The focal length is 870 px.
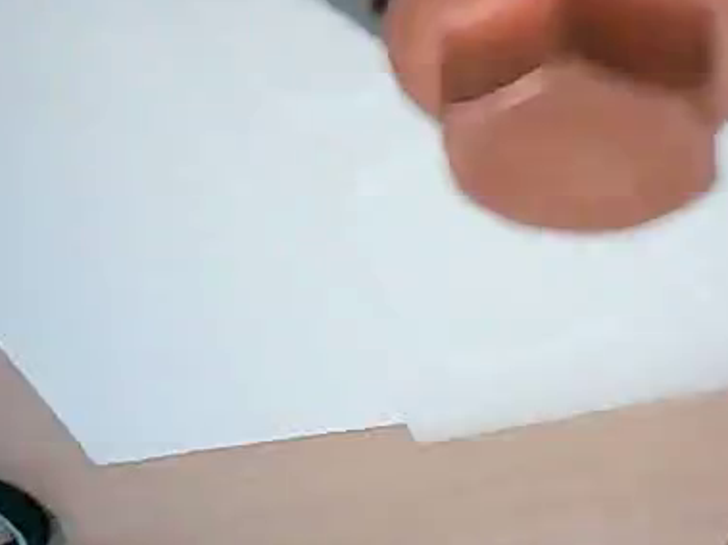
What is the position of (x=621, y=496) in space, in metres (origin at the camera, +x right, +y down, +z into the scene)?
(0.070, 0.061, 0.243)

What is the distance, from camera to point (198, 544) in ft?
0.82

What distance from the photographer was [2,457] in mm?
244

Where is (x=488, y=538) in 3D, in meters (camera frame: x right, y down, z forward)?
(0.035, 0.076, 0.253)

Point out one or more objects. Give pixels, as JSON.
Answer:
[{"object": "bolt", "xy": [577, 66]}]

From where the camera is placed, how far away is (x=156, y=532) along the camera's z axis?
0.818 ft

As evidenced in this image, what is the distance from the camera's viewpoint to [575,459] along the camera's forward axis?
239 millimetres

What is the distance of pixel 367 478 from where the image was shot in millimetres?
248

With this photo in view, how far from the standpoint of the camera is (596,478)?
24.1 centimetres

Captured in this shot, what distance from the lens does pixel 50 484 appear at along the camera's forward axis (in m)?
0.24

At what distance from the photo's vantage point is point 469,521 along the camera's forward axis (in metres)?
0.25
